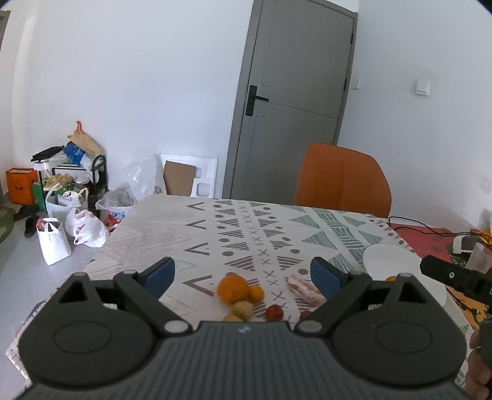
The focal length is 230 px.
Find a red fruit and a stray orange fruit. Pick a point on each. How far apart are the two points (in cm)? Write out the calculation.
Red fruit: at (274, 313), depth: about 27.1 cm
Stray orange fruit: at (233, 289), depth: about 28.2 cm
Difference in the image plane: about 6.1 cm
Depth difference = 28.2 - 27.1 = 1.1 cm
Straight-line distance = sqrt(difference in the image plane^2 + depth difference^2) = sqrt(6.1^2 + 1.1^2) = 6.2 cm
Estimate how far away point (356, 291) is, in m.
0.077
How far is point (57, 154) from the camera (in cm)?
135.3
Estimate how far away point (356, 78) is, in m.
1.462
